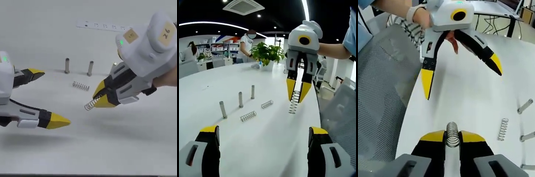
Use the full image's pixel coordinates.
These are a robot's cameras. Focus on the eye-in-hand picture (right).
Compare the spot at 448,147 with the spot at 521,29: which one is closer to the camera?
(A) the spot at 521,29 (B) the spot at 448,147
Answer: B
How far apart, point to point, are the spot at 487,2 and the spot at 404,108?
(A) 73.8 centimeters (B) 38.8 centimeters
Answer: A
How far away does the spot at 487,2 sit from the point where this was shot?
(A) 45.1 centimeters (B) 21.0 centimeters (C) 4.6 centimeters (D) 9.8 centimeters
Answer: A
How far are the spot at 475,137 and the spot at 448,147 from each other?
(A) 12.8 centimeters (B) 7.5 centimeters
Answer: A
